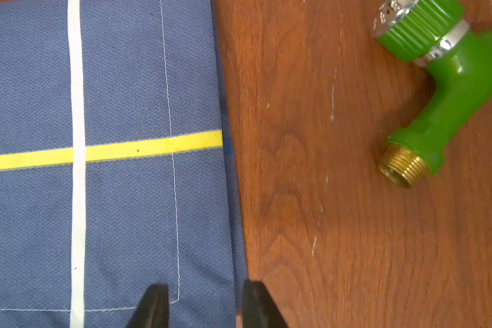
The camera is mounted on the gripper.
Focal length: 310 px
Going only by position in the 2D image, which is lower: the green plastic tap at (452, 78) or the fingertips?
The fingertips
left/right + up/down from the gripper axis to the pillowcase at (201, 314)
Left: 0.6 cm, then down: 7.9 cm
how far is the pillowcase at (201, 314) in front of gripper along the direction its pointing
5.0 cm
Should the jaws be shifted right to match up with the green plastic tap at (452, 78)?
Yes
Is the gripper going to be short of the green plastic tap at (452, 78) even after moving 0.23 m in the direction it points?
No
